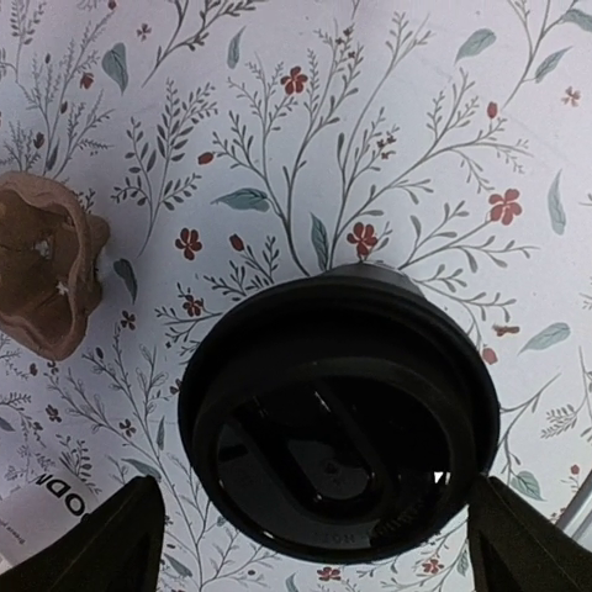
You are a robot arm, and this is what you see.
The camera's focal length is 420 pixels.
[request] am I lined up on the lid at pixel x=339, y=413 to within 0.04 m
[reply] yes
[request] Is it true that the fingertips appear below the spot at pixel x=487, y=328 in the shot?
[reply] yes
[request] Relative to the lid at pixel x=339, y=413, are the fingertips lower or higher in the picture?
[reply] lower
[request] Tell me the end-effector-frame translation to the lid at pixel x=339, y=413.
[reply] 0.005 m to the right; 0.024 m up; 0.007 m forward
